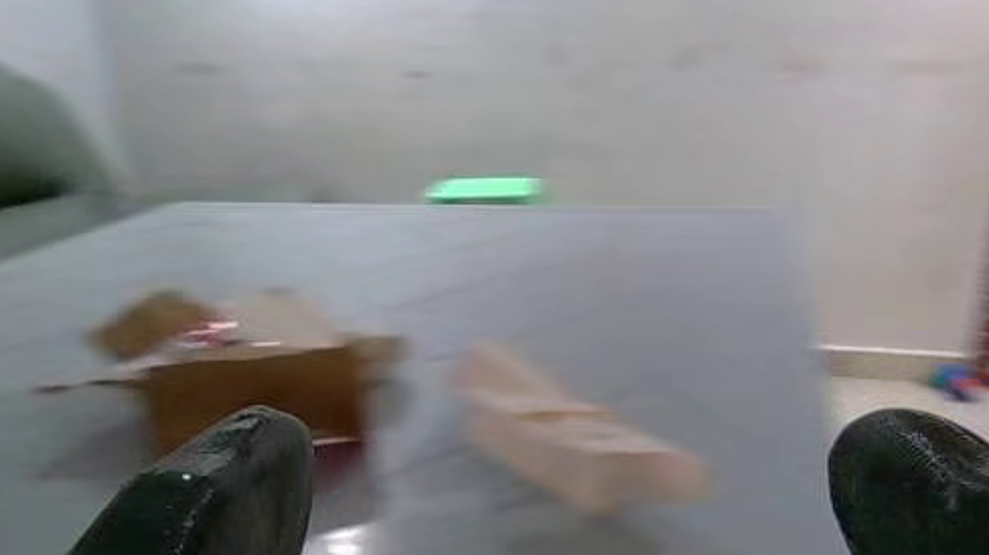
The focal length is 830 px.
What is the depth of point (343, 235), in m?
0.88
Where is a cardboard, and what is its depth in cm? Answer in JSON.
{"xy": [572, 446], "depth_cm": 32.4}
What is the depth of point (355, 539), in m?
0.32
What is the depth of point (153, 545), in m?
0.07
